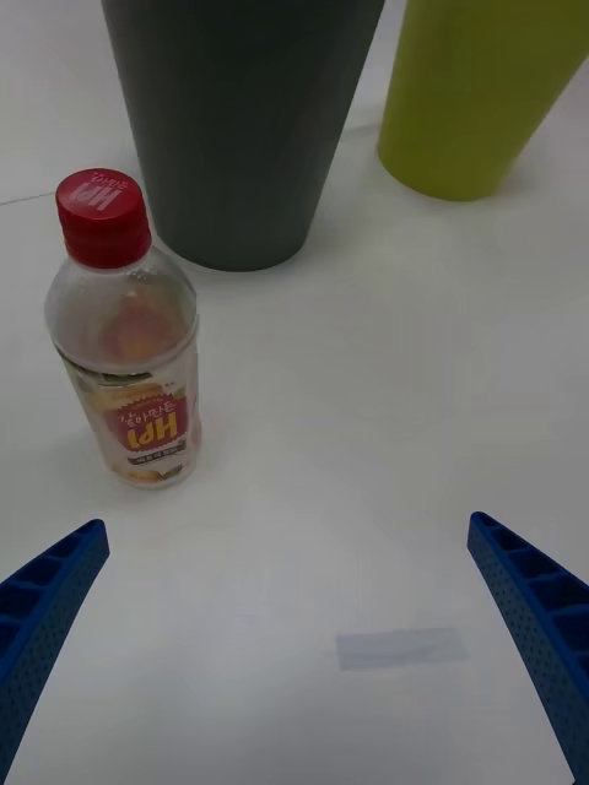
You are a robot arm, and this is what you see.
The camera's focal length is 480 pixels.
the bottle at (125,328) width - 2.5 inches
camera range to the bottle at (125,328) - 7.9 inches
